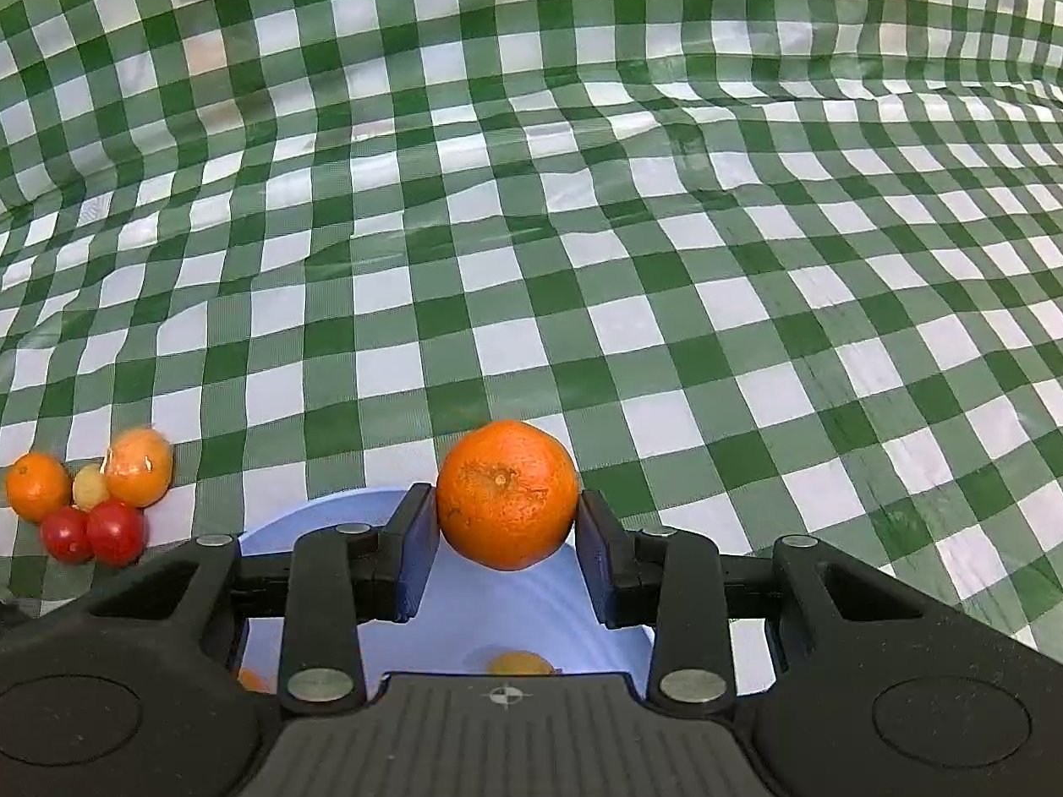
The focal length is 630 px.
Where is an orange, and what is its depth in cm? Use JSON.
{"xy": [508, 494], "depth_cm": 13.3}
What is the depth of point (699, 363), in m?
0.308
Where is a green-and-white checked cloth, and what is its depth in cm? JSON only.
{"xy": [597, 166], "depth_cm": 40.3}
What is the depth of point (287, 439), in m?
0.292
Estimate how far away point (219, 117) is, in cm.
44.2
